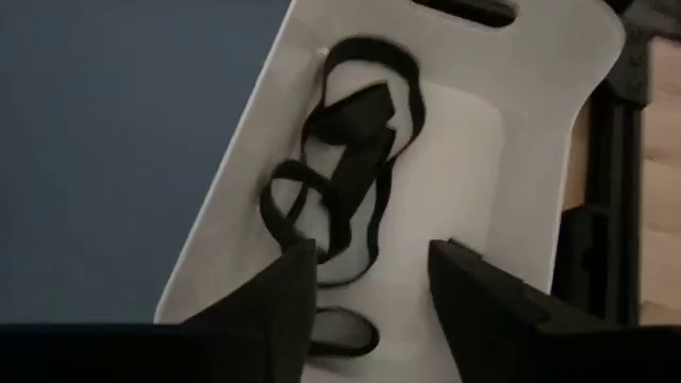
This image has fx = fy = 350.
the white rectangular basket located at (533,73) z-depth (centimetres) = 18.5
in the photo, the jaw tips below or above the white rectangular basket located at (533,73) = below
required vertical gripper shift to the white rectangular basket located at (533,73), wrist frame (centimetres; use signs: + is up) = +5.1
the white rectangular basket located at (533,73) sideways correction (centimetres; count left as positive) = -9.2
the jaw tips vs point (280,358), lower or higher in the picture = higher
